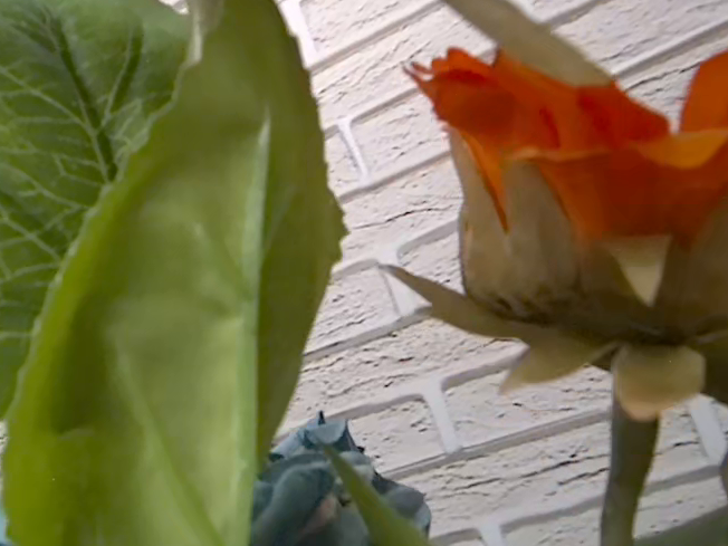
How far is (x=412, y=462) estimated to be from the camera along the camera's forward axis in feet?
1.854

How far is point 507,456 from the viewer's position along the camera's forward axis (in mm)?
554

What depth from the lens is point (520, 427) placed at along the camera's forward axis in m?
0.551

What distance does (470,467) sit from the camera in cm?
55.8
